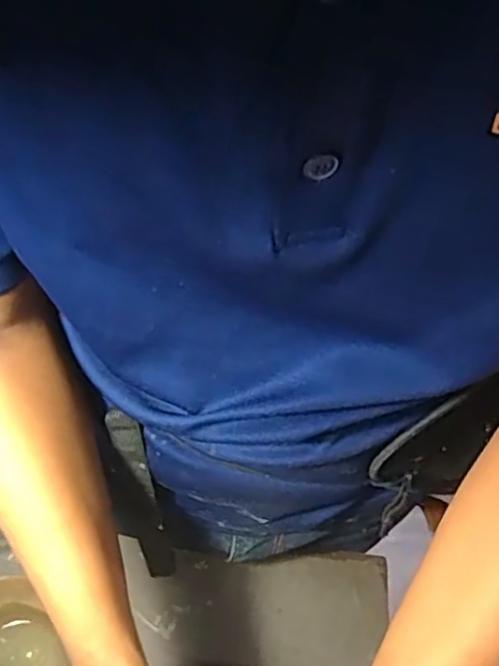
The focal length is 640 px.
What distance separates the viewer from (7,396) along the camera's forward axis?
0.39 meters

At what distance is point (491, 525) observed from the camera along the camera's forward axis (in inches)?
14.91

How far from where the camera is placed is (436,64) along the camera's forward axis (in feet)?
0.78

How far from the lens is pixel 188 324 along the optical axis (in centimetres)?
34.5

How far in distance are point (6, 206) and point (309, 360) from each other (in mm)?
169

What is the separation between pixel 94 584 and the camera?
1.243 ft

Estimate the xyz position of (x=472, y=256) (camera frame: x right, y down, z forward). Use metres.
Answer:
(0.090, -0.028, 0.297)

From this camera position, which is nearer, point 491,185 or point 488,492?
point 491,185

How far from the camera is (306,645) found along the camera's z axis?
22.48 inches

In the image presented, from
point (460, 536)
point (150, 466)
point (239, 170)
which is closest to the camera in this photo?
point (239, 170)

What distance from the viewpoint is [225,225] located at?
0.932 feet

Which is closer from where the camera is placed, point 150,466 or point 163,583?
point 150,466

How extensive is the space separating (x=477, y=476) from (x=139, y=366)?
214mm

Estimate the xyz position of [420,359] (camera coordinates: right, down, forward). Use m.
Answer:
(0.084, 0.017, 0.344)

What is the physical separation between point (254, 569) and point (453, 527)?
0.27 metres

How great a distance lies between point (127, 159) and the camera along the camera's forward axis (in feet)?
0.87

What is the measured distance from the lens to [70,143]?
10.33 inches

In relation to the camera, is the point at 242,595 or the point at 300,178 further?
the point at 242,595

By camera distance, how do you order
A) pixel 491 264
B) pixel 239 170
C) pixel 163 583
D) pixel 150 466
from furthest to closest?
pixel 163 583 > pixel 150 466 > pixel 491 264 > pixel 239 170

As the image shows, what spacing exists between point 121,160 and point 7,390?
0.19 m

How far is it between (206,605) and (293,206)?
440 millimetres

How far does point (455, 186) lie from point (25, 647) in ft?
1.65

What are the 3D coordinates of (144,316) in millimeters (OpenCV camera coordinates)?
(-56, -7, 339)
